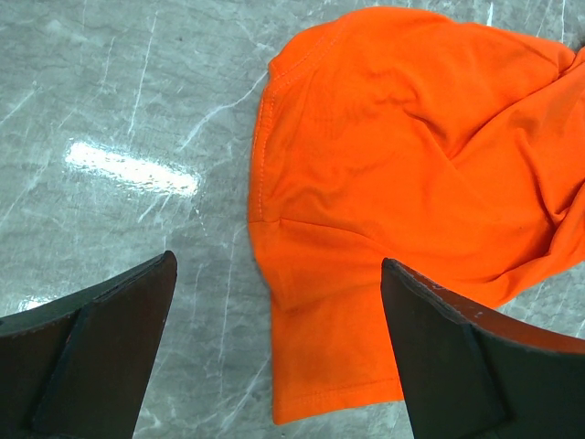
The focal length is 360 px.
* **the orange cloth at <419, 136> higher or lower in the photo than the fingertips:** higher
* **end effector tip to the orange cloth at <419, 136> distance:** 0.211m
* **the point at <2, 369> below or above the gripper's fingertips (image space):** below
